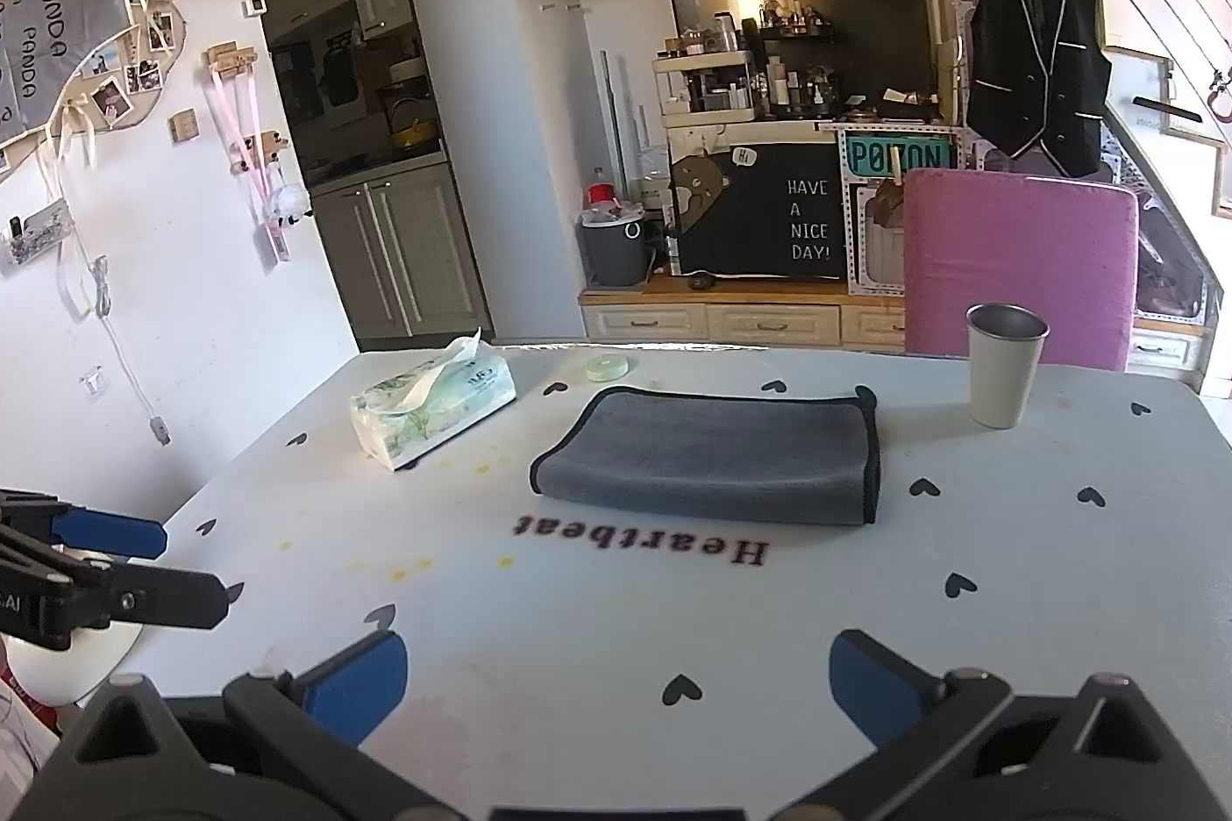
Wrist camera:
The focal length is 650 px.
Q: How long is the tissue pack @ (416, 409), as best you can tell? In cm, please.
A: ~18.7 cm.
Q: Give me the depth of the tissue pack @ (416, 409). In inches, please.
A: ~26.2 in.
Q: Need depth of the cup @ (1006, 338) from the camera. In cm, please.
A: ~49.6 cm.
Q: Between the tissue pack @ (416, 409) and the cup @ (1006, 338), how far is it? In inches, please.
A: ~23.0 in.
